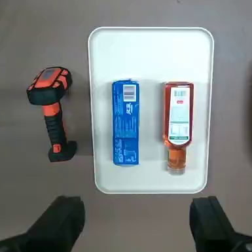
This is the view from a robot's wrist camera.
| the white tray near column 150, row 42 measured width (cm) | 26.9 |
| the blue Oreo cookie near column 126, row 122 measured width (cm) | 5.2 |
| max dimension of the white tray near column 150, row 42 (cm) | 38.1 |
| the blue Oreo cookie near column 126, row 122 major axis length (cm) | 17.5 |
